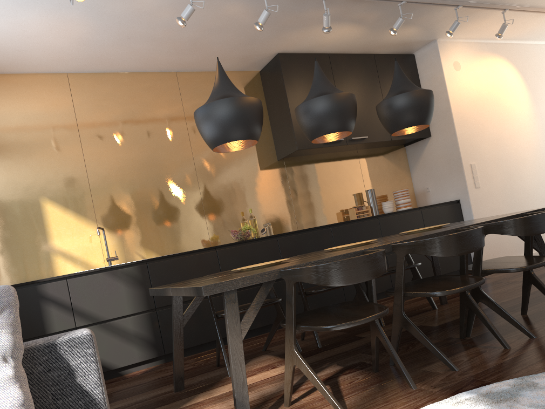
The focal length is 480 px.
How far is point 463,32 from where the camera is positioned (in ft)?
18.8

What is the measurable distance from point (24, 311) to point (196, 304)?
146cm

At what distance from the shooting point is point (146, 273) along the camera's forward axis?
3.96 m

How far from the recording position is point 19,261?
13.7ft

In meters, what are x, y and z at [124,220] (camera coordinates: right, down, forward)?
(-1.44, 0.16, 4.65)

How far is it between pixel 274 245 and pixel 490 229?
2.20 m

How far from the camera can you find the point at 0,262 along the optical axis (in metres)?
4.12

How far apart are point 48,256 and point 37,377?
329 centimetres

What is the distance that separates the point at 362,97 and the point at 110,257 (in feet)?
10.8

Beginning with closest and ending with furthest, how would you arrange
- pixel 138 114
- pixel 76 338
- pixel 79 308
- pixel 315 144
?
pixel 76 338, pixel 79 308, pixel 138 114, pixel 315 144

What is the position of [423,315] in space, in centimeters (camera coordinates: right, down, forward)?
(121, 89, 378)

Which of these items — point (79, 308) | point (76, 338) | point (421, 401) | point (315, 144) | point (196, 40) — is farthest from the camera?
point (315, 144)

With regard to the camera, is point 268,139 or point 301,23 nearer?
point 301,23

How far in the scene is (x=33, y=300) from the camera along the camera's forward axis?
3559 millimetres

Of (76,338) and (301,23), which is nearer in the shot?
(76,338)

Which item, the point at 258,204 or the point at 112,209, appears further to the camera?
the point at 258,204

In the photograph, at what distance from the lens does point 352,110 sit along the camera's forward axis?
3.08 metres

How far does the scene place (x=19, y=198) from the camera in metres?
4.28

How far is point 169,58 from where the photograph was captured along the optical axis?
15.8 feet

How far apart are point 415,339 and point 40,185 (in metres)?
3.47

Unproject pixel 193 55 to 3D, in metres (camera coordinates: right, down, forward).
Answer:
(-0.78, -1.47, 4.84)

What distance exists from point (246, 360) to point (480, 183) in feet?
12.5

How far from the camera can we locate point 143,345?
3853mm
